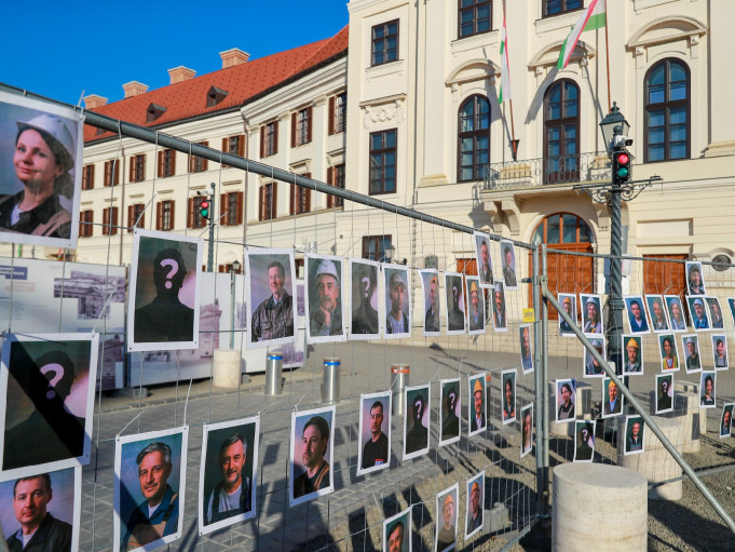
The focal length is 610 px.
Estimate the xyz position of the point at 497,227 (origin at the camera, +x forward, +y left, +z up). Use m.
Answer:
(21.69, -4.61, 1.73)

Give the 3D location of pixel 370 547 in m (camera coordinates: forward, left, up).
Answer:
(4.39, -0.02, -1.95)

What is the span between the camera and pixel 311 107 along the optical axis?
95.5 feet

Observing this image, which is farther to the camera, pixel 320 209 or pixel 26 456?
pixel 320 209

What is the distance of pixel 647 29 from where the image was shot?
765 inches

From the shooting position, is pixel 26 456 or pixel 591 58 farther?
pixel 591 58

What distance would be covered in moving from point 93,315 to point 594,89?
57.0 feet

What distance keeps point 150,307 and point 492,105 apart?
72.0 ft

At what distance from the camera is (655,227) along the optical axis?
19273 millimetres

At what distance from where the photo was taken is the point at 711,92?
18.4 meters

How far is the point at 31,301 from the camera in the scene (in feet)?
29.2

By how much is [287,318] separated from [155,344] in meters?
0.61

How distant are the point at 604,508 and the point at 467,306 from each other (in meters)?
1.59

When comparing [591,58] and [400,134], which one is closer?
[591,58]

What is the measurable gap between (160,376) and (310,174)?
19.0 m

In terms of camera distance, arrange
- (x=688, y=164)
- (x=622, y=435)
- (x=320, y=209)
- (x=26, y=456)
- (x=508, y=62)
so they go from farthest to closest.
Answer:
(x=320, y=209)
(x=508, y=62)
(x=688, y=164)
(x=622, y=435)
(x=26, y=456)

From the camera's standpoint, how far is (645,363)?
15.6 meters

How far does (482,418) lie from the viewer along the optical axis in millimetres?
4205

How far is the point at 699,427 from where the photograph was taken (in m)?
7.65

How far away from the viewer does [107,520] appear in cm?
473

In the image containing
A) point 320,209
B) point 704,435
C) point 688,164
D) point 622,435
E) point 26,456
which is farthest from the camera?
point 320,209

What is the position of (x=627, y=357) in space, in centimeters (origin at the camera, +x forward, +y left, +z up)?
(603, -257, -80)

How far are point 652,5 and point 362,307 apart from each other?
2068 cm
